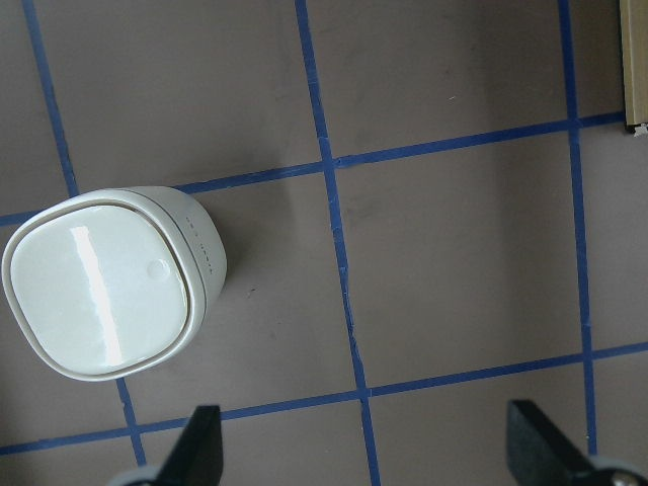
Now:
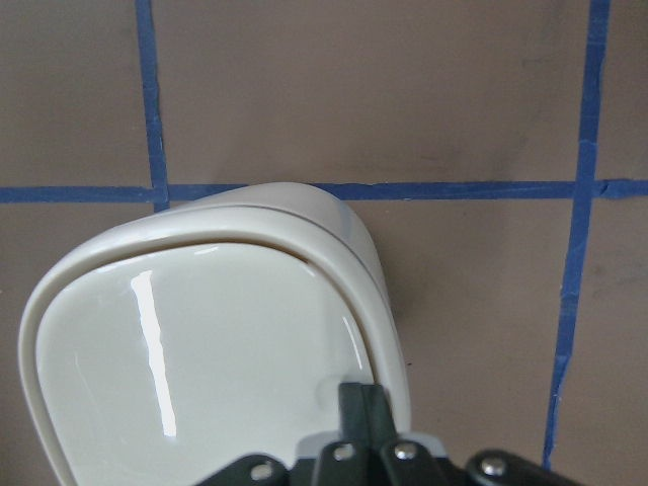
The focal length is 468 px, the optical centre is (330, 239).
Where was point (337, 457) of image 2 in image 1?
on the gripper
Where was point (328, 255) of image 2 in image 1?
[142, 206]
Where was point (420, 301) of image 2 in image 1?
[250, 248]
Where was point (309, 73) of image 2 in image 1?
[155, 122]
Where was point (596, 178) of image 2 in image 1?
[333, 157]
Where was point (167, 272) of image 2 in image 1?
[69, 225]
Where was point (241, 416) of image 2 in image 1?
[116, 290]
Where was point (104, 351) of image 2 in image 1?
[46, 269]
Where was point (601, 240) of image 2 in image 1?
[346, 193]
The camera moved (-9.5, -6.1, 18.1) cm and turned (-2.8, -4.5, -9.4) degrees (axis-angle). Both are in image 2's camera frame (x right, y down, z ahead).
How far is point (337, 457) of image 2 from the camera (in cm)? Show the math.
Same point in image 1: it moves with the camera, so can't triangulate
Estimated depth ~ 11.1 cm
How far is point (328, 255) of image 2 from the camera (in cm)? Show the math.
Same point in image 1: (142, 206)
Lens distortion: small
Corrected for the turn = (142, 206) rotated by (2.8, 4.5, 9.4) degrees = (192, 157)
Disparity in x = 192 - 328 = -136 px
Pixels from centre = 192 - 330 = -138 px
Depth = (focal length * move right - pixels from centre * move ahead) / disparity = (468 * (-9.5) - (-138) * 18.1) / (-136) = (-4446 - (-2497.8)) / (-136) = -1948.2 / (-136) = 14.3 cm
